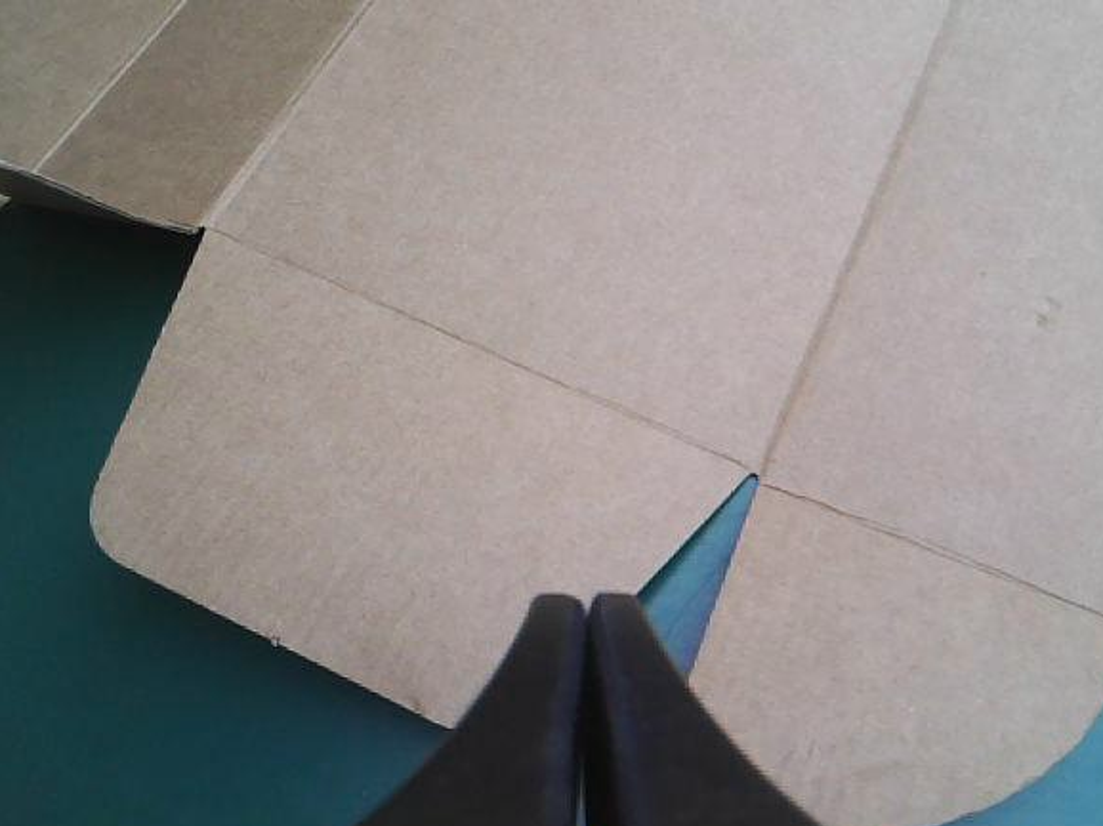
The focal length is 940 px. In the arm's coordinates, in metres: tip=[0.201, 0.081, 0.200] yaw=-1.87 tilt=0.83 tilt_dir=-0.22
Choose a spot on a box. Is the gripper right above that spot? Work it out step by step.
Box: at (596, 212)
Going straight down, the gripper lands at: (611, 766)
Gap right in the image ≈ -0.005 m
Gap up in the image ≈ 0.164 m
Image right, in the arm's axes = (cos(yaw), sin(yaw)) = (cos(-1.87), sin(-1.87)) = (-0.295, -0.956)
Image up, in the arm's axes = (-sin(yaw), cos(yaw)) = (0.956, -0.295)
Move = gap right × image right + gap up × image up = -0.005 × (-0.295, -0.956) + 0.164 × (0.956, -0.295) = (0.158, -0.044) m
Target = tip + move = (0.201, 0.081) + (0.158, -0.044) = (0.359, 0.037) m
Distance to move = √(0.158² + (-0.044)²) = 0.164 m
Lined up (within 0.02 m)? 0.164 ≥ 0.02, so no
